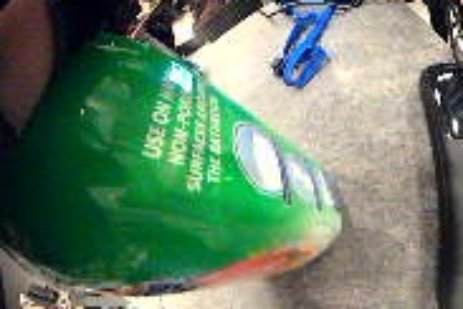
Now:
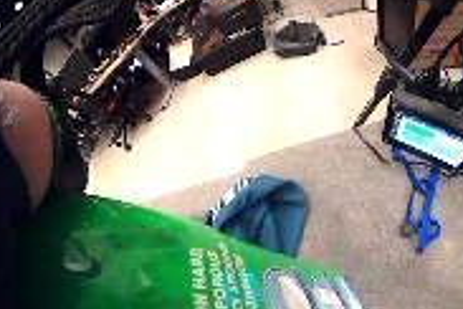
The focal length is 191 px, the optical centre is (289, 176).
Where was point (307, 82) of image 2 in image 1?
hidden
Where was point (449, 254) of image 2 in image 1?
[348, 85]
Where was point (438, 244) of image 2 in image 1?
[329, 75]
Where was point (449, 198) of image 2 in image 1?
[349, 26]
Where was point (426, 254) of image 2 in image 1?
[307, 89]
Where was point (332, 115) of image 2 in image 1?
hidden
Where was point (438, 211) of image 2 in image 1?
[331, 41]
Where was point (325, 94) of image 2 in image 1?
hidden
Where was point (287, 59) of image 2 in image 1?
hidden
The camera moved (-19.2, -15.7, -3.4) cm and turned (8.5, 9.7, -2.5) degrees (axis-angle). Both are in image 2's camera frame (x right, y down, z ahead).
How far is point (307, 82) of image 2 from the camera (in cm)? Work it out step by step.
Match in image 1: hidden, so can't triangulate
Estimated depth ≈ 112.2 cm
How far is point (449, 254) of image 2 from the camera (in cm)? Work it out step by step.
Match in image 1: (348, 85)
Lens distortion: too large to triangulate
Estimated depth ≈ 19.6 cm
